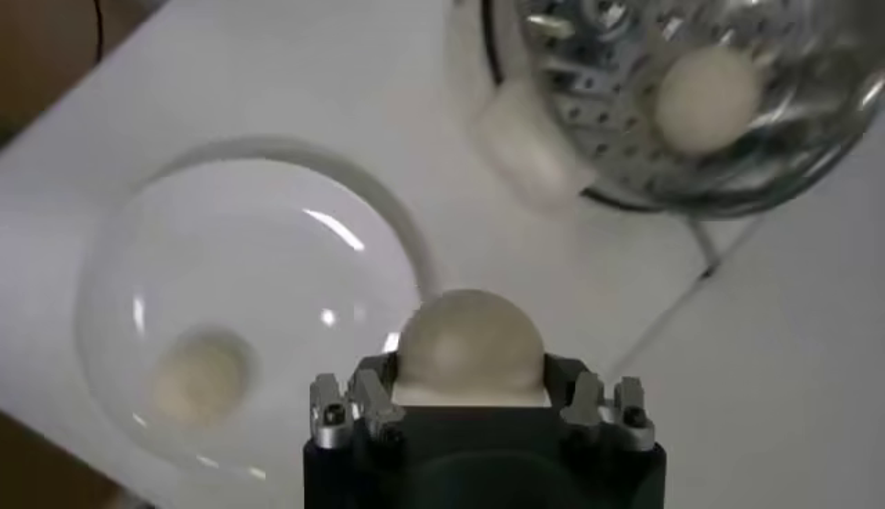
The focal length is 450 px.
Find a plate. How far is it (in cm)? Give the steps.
Position in the image: (246, 255)
Endpoints: (128, 433), (335, 181)
Apparent size = √((335 − 128)² + (433 − 181)²) = 326 px
Actual size ≈ 30.9 cm
Depth = focal length × actual size ÷ apparent size = 450 × 30.9 ÷ 326 = 42.7 cm
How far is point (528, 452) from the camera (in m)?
0.142
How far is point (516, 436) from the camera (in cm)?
15.1
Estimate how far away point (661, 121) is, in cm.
35.1
